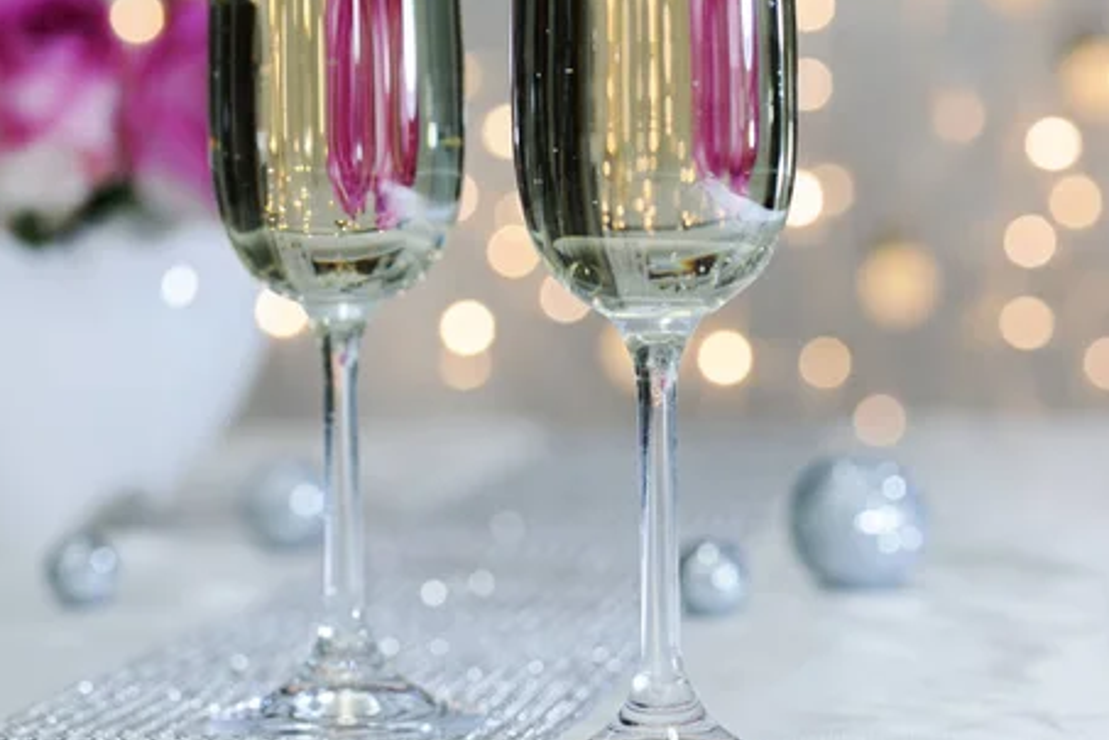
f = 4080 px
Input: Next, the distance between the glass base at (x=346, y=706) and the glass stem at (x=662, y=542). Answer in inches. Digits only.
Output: 4.4
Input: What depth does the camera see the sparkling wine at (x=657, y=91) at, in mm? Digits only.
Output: 905
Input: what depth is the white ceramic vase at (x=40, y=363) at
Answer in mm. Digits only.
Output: 1268
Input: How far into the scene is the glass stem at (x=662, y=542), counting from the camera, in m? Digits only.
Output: 0.924
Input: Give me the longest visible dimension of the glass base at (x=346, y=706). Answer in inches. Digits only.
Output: 2.6
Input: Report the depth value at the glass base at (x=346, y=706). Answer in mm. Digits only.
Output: 996
